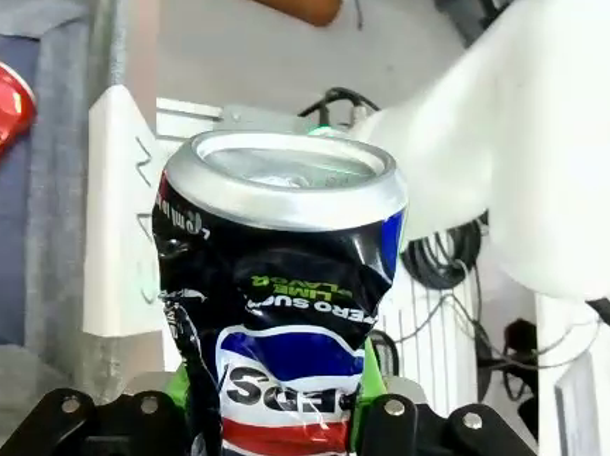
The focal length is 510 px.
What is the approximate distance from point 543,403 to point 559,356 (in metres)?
0.09

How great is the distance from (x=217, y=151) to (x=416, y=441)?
0.07m

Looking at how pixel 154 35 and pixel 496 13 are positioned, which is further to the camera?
pixel 496 13

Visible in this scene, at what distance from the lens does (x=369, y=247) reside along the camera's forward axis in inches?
3.63

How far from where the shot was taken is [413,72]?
2.08 meters

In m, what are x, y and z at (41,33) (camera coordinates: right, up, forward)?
(-0.174, 0.132, 0.293)

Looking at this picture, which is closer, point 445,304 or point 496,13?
point 445,304

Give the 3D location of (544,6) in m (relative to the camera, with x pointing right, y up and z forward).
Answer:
(0.153, 0.136, 0.275)

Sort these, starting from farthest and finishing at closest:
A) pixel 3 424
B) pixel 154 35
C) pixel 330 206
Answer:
1. pixel 154 35
2. pixel 3 424
3. pixel 330 206

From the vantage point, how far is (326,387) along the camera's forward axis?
0.10 m

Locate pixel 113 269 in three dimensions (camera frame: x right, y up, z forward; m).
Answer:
(-0.090, -0.020, 0.228)

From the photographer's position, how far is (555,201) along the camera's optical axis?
28.5 cm

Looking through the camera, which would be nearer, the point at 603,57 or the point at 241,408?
the point at 241,408

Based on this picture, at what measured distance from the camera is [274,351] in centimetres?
9.9

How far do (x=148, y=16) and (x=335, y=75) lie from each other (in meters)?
1.49

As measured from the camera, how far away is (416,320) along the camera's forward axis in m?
0.69

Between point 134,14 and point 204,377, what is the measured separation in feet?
1.08

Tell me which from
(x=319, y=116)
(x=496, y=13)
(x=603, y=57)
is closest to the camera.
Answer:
(x=603, y=57)

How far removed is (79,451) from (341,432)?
6.0cm

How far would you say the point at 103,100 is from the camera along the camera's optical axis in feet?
0.79

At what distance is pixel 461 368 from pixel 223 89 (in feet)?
3.56

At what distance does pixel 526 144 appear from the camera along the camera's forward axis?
294 millimetres

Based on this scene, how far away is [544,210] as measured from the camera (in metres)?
0.29
